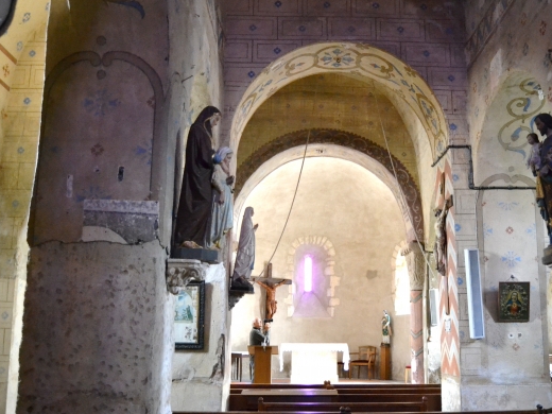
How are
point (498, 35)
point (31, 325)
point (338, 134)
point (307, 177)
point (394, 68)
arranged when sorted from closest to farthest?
point (31, 325) → point (498, 35) → point (394, 68) → point (338, 134) → point (307, 177)

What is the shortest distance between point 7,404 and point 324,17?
268 inches

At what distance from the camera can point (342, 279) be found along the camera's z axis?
61.2 ft

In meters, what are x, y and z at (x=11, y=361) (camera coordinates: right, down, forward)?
(-3.38, 1.98, 8.23)

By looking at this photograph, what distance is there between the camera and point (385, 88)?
1215 centimetres

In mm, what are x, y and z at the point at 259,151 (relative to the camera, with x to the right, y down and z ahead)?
(-313, -1071, 12190)

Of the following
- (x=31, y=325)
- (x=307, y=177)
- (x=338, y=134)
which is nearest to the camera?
(x=31, y=325)

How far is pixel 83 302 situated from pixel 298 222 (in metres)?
14.2

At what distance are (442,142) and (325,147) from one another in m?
3.53

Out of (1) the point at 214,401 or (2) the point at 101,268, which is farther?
(1) the point at 214,401

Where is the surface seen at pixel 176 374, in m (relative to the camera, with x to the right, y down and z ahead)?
(-1.34, 2.25, 8.57)

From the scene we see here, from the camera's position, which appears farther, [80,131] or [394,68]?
[394,68]

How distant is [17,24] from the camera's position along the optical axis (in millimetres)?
8017

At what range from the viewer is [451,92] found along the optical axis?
30.2 feet

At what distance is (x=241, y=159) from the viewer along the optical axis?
39.9 feet

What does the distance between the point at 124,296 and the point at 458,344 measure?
17.3 feet

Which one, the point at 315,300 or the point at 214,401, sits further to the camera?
the point at 315,300

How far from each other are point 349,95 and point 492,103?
4.75 meters

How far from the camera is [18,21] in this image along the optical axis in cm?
801

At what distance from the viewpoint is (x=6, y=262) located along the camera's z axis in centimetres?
829

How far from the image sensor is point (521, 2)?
7.34 m

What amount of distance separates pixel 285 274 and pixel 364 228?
272 centimetres

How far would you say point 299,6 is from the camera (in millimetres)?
9376
